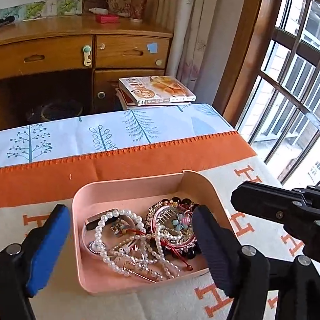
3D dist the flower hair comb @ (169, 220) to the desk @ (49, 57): 30.6 in
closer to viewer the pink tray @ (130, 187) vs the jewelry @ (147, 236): the jewelry
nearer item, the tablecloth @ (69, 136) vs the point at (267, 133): the tablecloth @ (69, 136)
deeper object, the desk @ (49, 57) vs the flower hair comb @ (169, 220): the desk
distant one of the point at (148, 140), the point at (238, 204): the point at (148, 140)
